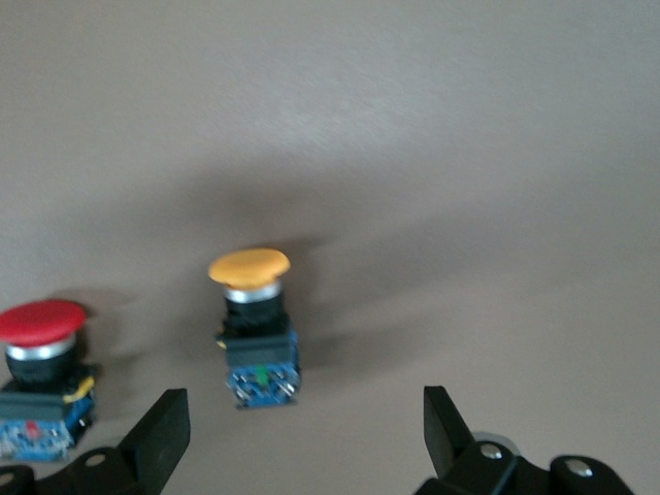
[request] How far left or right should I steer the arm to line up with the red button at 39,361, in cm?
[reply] Close to 13.4cm to the left.
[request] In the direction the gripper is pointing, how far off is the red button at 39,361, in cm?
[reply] 3.4cm forward.
